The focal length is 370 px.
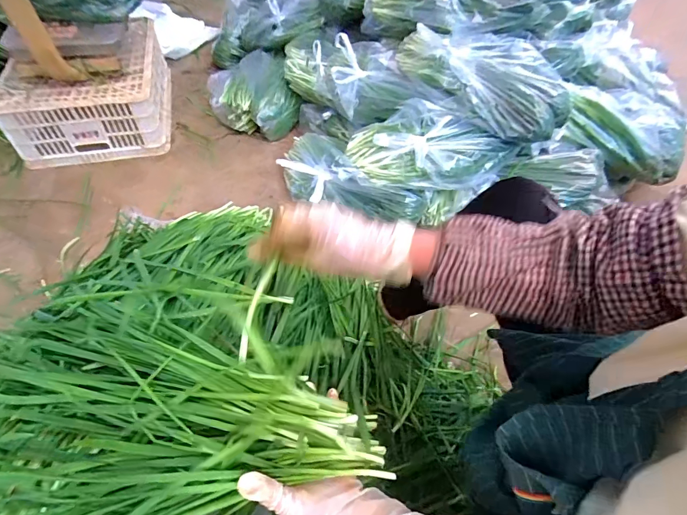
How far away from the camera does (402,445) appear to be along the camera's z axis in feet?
1.874

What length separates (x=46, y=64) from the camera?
965 millimetres

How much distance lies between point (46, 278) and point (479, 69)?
1182 millimetres

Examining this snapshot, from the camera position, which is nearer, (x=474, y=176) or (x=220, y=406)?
(x=220, y=406)

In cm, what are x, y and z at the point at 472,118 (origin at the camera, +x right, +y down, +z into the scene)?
(33.1, -35.5, 97.3)

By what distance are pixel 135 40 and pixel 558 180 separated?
4.652 feet

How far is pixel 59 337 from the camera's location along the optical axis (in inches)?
16.82

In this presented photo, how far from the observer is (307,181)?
3.454 feet

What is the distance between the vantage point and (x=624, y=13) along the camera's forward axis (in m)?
2.010

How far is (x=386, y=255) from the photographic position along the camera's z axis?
0.334 m

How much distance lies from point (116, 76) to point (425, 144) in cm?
93.4

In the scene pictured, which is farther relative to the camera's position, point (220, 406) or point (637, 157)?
point (637, 157)

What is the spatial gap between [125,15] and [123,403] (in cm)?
126.7

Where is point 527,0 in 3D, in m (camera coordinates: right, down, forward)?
(0.475, -0.664, 0.988)

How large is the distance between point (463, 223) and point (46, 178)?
1.242 m

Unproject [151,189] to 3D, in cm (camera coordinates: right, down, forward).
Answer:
(-57.1, -20.0, 111.3)

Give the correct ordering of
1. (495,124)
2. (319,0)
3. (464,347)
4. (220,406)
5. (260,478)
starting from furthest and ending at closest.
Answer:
(319,0) > (495,124) > (464,347) > (220,406) > (260,478)

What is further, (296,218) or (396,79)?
(396,79)

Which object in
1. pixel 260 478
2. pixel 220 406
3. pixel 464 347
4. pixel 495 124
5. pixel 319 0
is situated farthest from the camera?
pixel 319 0

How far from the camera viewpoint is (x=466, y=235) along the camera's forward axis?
33.7 cm

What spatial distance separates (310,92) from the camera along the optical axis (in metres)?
1.268

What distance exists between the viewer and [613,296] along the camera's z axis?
11.63 inches

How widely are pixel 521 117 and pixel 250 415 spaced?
92.4 centimetres
